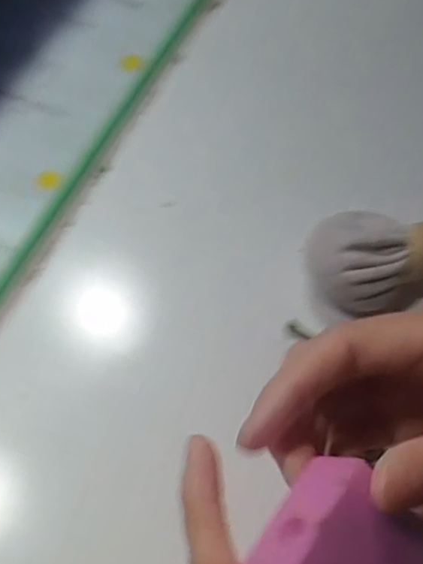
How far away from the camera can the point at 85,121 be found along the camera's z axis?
36.2 centimetres

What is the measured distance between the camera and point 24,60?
1.246 ft

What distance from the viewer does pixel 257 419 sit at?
179 millimetres

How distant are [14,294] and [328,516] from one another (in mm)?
208

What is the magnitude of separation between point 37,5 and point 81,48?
2.03 inches

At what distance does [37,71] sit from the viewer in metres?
0.375

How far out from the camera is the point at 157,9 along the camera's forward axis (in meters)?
0.401

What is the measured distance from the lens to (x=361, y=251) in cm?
29.3

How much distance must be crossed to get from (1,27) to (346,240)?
0.258 meters

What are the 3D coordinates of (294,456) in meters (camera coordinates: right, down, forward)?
(0.026, 0.055, 0.186)

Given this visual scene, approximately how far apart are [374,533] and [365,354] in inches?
2.06

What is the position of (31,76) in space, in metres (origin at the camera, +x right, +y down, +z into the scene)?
(-0.107, -0.116, 0.373)

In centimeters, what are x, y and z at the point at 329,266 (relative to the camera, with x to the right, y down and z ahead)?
(5.3, -0.4, 29.1)

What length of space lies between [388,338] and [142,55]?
26.6 cm

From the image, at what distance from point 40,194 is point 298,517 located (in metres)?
0.233

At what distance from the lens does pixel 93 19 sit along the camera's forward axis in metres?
0.396

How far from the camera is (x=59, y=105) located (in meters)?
0.365

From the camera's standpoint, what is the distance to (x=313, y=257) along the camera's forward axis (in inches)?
11.65
